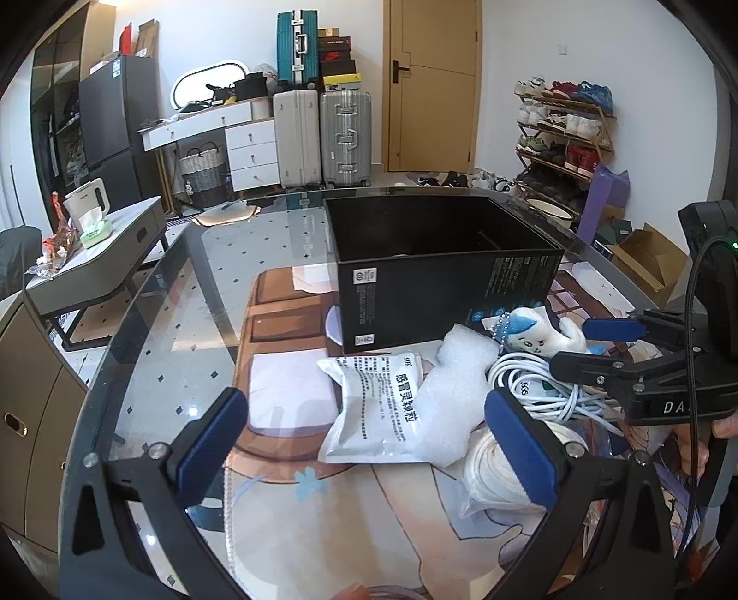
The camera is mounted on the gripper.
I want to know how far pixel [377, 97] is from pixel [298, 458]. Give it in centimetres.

255 centimeters

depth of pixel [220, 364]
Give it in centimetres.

19 centimeters

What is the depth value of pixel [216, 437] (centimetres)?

7 centimeters

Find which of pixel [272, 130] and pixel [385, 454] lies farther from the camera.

Pixel [272, 130]

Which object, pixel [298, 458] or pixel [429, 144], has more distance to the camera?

Pixel [429, 144]

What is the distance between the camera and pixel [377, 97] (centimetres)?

190 centimeters

